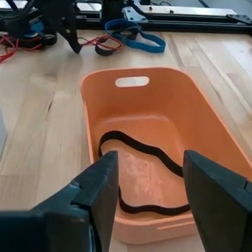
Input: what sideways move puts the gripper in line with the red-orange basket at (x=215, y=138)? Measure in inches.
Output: 3.4 inches to the right.
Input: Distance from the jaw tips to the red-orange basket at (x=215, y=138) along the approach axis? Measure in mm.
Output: 142 millimeters.
